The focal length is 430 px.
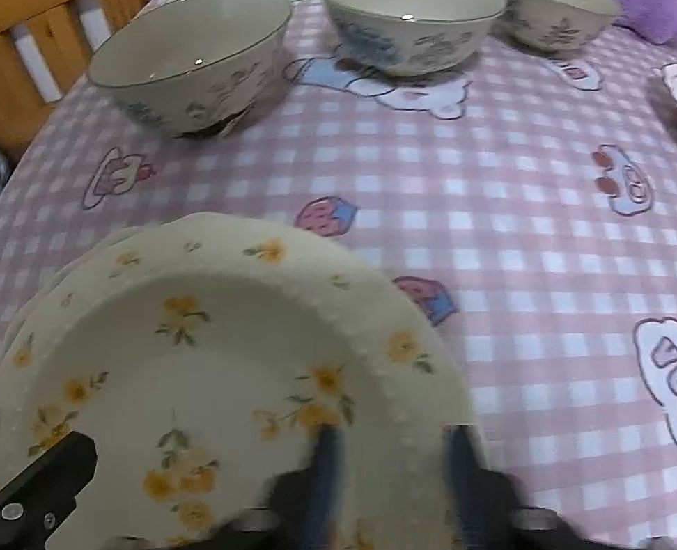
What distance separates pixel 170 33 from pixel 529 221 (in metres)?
0.26

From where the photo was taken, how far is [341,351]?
13.7 centimetres

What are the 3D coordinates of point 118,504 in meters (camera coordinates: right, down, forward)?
(-0.086, 0.081, 0.129)

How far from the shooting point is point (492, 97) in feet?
0.90

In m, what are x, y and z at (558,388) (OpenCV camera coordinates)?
(0.098, 0.050, 0.169)

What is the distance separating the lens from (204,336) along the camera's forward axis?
154 mm

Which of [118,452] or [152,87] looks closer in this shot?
[118,452]

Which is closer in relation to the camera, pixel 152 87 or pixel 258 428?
pixel 258 428

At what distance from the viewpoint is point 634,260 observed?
0.20m

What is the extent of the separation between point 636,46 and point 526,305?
0.40 meters

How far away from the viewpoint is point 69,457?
0.11 meters

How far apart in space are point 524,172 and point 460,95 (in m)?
0.08

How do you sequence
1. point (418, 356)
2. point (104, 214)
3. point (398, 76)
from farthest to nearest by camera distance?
point (398, 76) > point (104, 214) > point (418, 356)

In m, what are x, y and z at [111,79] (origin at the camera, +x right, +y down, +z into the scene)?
(-0.138, -0.120, 0.212)

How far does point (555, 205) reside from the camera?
223 millimetres

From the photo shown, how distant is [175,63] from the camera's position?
252 millimetres

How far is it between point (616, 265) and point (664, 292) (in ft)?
0.11

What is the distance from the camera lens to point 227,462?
0.465 feet

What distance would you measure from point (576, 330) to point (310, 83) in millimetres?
236

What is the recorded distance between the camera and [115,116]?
287mm

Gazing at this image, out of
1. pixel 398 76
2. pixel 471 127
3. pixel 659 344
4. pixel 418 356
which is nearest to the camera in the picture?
pixel 418 356

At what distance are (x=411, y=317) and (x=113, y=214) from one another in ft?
0.64
